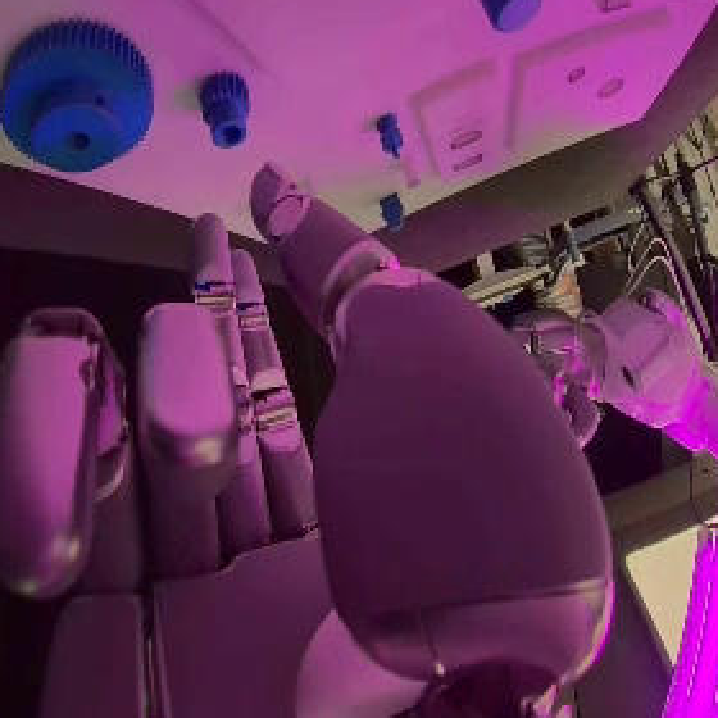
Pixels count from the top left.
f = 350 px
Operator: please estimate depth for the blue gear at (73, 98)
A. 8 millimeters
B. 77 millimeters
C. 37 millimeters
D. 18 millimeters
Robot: B.
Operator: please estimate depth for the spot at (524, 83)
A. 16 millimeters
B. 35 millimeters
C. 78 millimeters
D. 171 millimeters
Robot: D.
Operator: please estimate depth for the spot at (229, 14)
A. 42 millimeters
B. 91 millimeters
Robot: B.
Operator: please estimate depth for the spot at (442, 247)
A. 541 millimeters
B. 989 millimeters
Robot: A.
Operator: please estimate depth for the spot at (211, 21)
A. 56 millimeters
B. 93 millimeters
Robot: B.
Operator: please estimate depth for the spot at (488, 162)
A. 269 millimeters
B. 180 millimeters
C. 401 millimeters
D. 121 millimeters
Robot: A.
